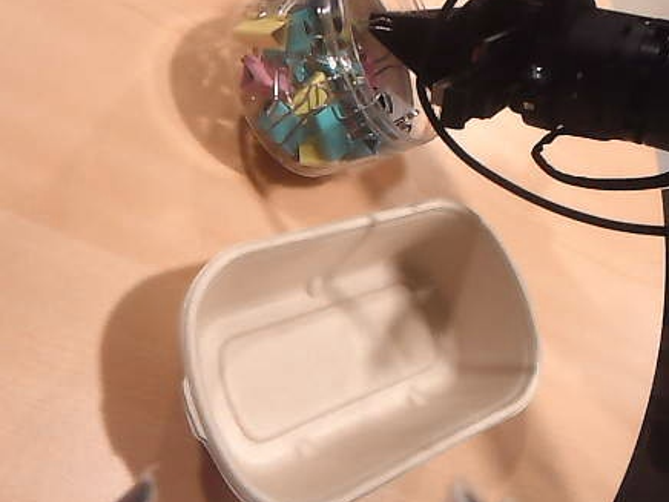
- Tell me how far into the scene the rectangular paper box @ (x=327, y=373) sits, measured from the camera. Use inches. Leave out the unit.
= 13.8
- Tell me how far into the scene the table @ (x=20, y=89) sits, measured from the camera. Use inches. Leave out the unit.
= 12.7
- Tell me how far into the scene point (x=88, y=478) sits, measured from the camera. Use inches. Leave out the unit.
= 11.4
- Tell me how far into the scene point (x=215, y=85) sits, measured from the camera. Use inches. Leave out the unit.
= 14.7
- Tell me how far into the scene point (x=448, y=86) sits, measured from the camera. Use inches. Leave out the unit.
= 12.6
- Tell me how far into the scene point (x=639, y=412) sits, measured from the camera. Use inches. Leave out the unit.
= 18.0
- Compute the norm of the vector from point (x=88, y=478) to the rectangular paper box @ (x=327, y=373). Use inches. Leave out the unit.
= 4.6
